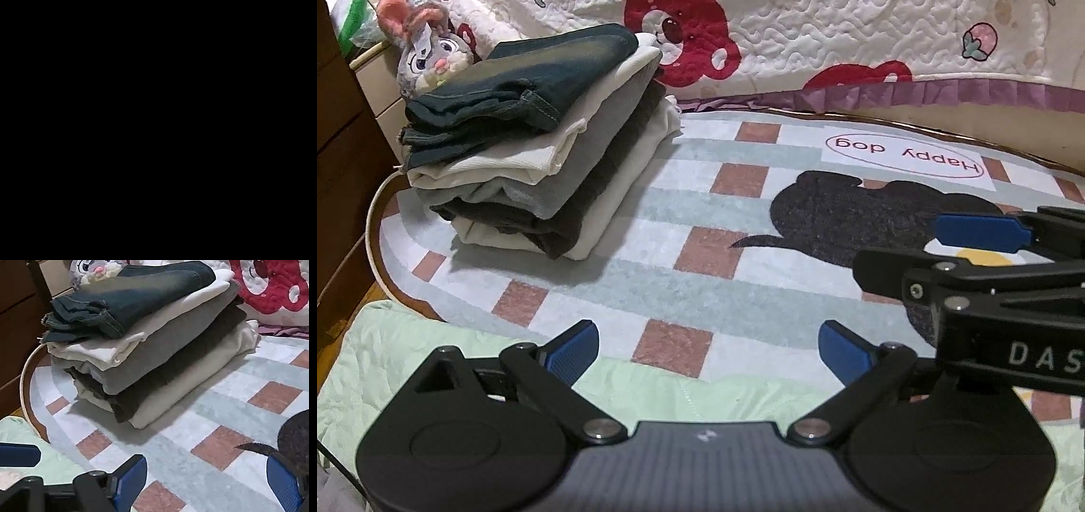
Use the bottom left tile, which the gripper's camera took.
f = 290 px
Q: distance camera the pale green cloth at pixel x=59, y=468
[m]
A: 0.481 m or so.
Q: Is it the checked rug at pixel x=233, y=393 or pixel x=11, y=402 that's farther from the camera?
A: Looks like pixel x=11, y=402.
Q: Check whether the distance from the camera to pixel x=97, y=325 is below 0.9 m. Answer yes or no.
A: yes
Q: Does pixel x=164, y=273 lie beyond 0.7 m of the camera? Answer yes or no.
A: no
